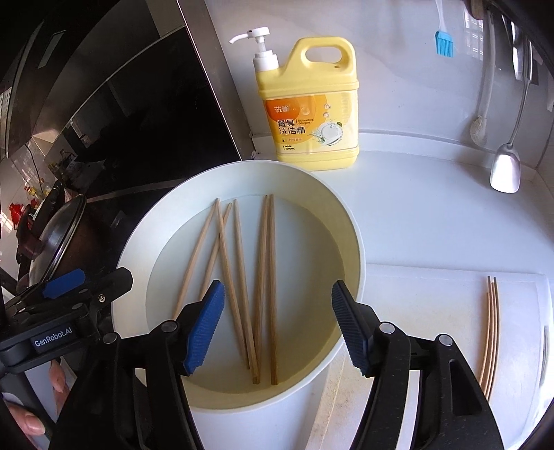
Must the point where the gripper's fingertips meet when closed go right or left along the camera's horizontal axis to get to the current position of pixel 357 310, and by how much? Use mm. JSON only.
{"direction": "right", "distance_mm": 33}

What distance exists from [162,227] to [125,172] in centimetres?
30.4

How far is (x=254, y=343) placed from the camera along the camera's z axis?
0.191m

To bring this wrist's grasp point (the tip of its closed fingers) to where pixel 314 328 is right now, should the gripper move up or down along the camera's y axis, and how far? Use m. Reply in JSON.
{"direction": "down", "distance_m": 0.052}

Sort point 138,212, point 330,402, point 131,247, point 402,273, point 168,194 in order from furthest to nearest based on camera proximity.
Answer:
point 138,212 → point 168,194 → point 131,247 → point 402,273 → point 330,402

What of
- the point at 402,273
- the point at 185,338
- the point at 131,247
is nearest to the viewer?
the point at 185,338

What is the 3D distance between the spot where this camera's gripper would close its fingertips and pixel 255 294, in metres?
0.099

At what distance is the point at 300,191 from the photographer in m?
0.258

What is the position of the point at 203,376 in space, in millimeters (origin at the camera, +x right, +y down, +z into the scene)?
(-78, 146, 178)

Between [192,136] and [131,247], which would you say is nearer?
[131,247]

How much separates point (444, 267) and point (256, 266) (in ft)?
0.765

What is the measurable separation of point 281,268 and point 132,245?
0.204m

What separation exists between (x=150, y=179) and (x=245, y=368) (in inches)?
18.16

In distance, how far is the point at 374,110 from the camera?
0.974ft

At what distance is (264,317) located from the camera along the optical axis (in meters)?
0.204

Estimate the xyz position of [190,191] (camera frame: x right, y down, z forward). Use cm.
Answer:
(-12.8, -6.4, 28.6)

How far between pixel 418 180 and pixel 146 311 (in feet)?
1.495

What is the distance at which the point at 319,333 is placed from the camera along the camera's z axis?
0.608 feet

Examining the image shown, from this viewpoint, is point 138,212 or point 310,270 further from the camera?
point 138,212

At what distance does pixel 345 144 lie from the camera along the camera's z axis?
0.957 feet

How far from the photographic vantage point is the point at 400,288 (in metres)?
0.200

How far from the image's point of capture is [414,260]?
0.221 meters

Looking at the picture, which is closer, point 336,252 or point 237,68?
point 336,252

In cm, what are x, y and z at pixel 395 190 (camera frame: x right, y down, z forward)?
(17.9, -7.0, 28.7)

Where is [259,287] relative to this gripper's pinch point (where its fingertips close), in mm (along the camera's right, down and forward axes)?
(-21, 17, 91)

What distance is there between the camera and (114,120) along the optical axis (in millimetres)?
293

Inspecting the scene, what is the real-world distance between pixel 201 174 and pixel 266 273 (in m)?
0.164
